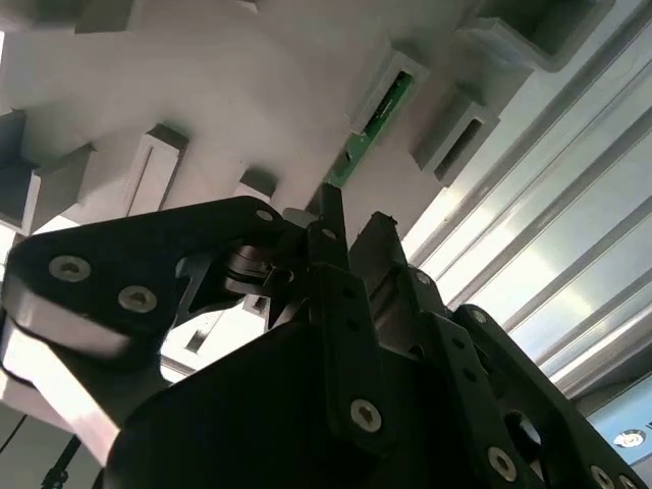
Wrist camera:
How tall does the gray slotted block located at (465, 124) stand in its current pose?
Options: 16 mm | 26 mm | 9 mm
26 mm
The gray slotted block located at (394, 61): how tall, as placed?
26 mm
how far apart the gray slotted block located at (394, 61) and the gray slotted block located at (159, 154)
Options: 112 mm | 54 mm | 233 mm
112 mm
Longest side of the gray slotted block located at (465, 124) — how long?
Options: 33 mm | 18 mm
33 mm
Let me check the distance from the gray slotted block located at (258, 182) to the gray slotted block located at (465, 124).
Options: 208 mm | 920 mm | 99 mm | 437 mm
99 mm
